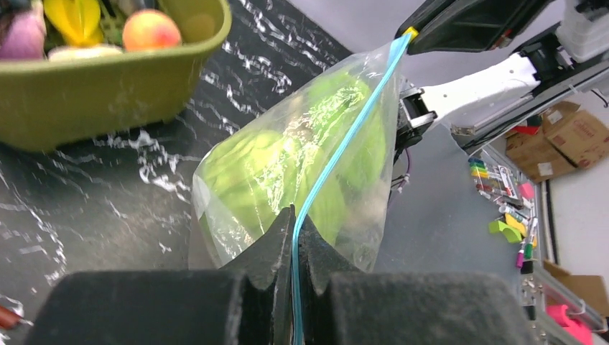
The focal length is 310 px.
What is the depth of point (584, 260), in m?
2.08
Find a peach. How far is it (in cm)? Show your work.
Position in the image: (151, 31)
Opposite edges: (123, 32), (177, 26)
Size in pixels = √((177 − 123)² + (32 − 26)²) = 54 px
Real size ≈ 6.6 cm
Depth = focal length × real size ÷ size in pixels = 310 × 6.6 ÷ 54 = 37.9 cm
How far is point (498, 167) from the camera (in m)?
0.78
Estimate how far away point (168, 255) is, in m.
0.37
